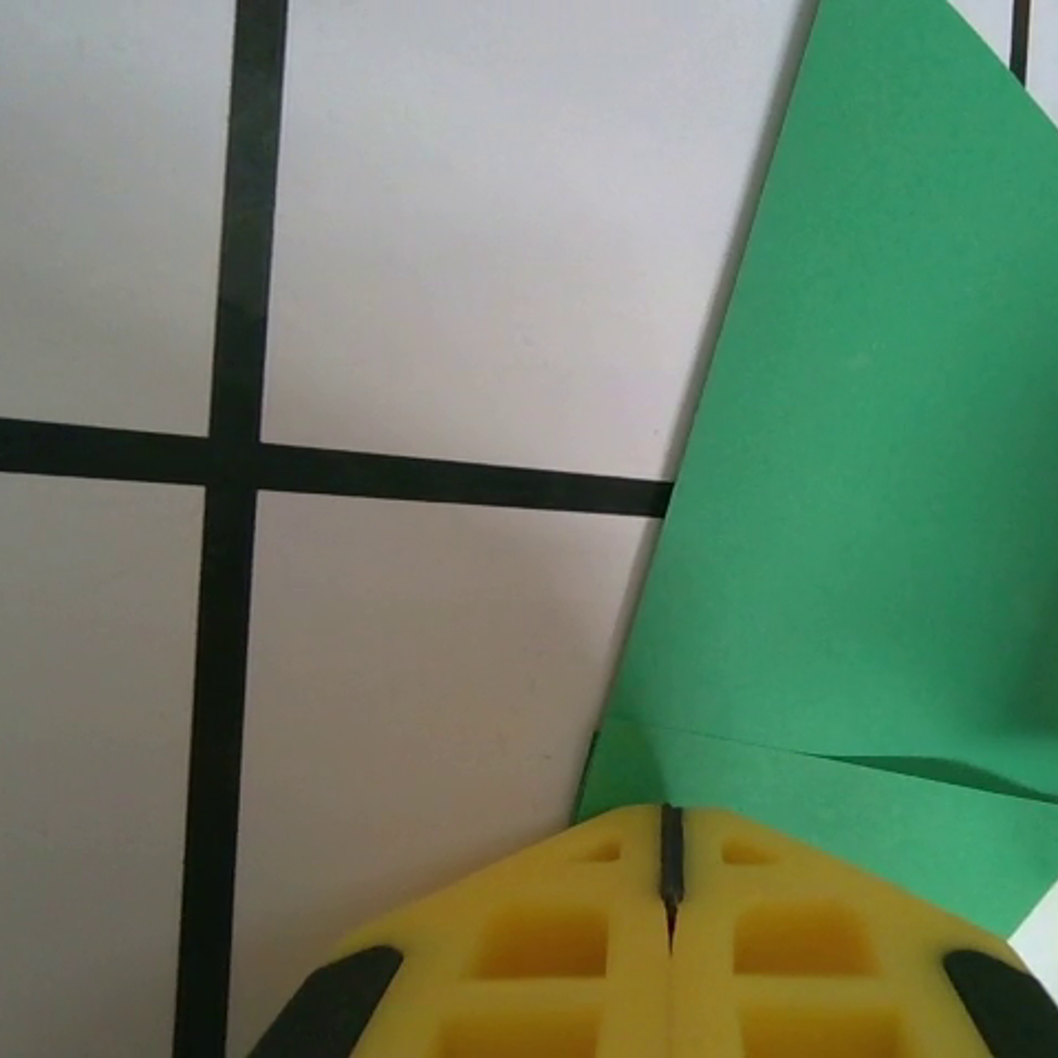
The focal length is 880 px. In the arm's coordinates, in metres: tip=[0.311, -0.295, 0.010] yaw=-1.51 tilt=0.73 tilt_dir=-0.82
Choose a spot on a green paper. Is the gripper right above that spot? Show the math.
Green paper: pixel (871, 660)
Where the gripper would land: (657, 843)
Offset right in the image ≈ 0.032 m
Offset up in the image ≈ 0.017 m
Image right, in the arm's axes = (cos(yaw), sin(yaw)) = (cos(-1.51), sin(-1.51)) = (0.061, -0.998)
Image up, in the arm's axes = (-sin(yaw), cos(yaw)) = (0.998, 0.061)
Move = offset right × image right + offset up × image up = 0.032 × (0.061, -0.998) + 0.017 × (0.998, 0.061) = (0.019, -0.031) m
New position = tip + move = (0.311, -0.295) + (0.019, -0.031) = (0.330, -0.326) m
Distance to move = √(0.019² + (-0.031)²) = 0.036 m
Lined up (within 0.02 m)? 0.036 ≥ 0.02, so no
